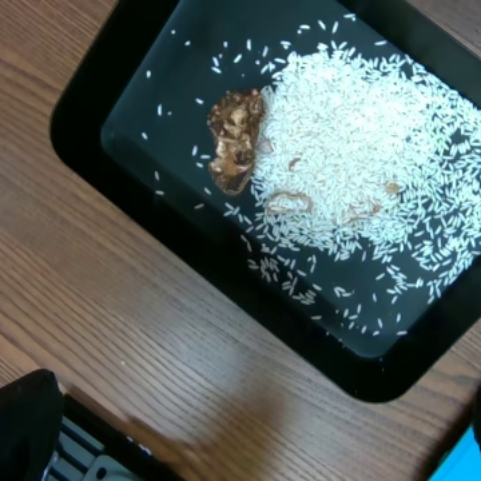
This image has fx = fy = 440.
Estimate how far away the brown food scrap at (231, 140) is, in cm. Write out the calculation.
Actual size ~ 6.0 cm
Edges: (222, 190), (240, 91)
Apparent size = sqrt((240 - 222)**2 + (190 - 91)**2) = 101 px
Distance from the camera = focal length * actual size / apparent size = 440 * 6.0 / 101 = 26.1 cm
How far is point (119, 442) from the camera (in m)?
0.340
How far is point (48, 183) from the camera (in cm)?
31.5
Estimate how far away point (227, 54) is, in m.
0.272
